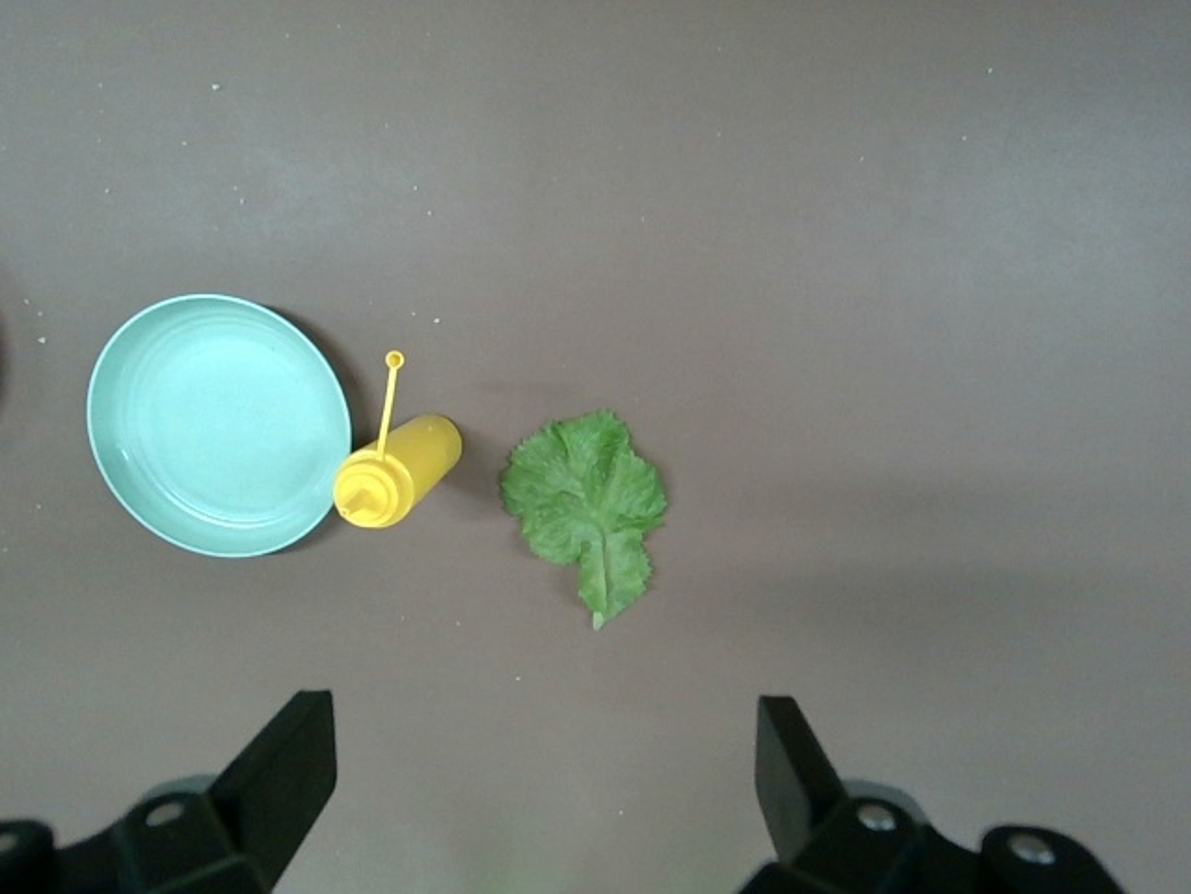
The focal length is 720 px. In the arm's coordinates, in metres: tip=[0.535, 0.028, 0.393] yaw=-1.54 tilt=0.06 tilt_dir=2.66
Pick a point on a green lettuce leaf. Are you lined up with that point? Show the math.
Green lettuce leaf: at (585, 498)
Where the gripper would land: (596, 444)
Gap right in the image ≈ -0.009 m
Gap up in the image ≈ -0.042 m
Image right, in the arm's axes = (cos(yaw), sin(yaw)) = (cos(-1.54), sin(-1.54)) = (0.031, -1.000)
Image up, in the arm's axes = (-sin(yaw), cos(yaw)) = (1.000, 0.031)
Move = gap right * image right + gap up * image up = -0.009 * (0.031, -1.000) + (-0.042) * (1.000, 0.031) = (-0.042, 0.008) m
Goal = tip + move = (0.535, 0.028) + (-0.042, 0.008) = (0.493, 0.036) m
Length of the move = sqrt((-0.042)^2 + 0.008^2) = 0.043 m
Lined up (within 0.02 m)? 0.043 >= 0.02, so no
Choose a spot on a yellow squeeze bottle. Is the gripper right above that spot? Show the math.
Yellow squeeze bottle: at (391, 474)
Where the gripper would land: (596, 444)
Gap right in the image ≈ -0.114 m
Gap up in the image ≈ 0.006 m, ignoring height (the point only appears below the landing spot because of the viewpoint)
Image right, in the arm's axes = (cos(yaw), sin(yaw)) = (cos(-1.54), sin(-1.54)) = (0.031, -1.000)
Image up, in the arm's axes = (-sin(yaw), cos(yaw)) = (1.000, 0.031)
Move = gap right * image right + gap up * image up = -0.114 * (0.031, -1.000) + 0.006 * (1.000, 0.031) = (0.002, 0.114) m
Goal = tip + move = (0.535, 0.028) + (0.002, 0.114) = (0.537, 0.142) m
Length of the move = sqrt(0.002^2 + 0.114^2) = 0.114 m
Lined up (within 0.02 m)? 0.114 >= 0.02, so no
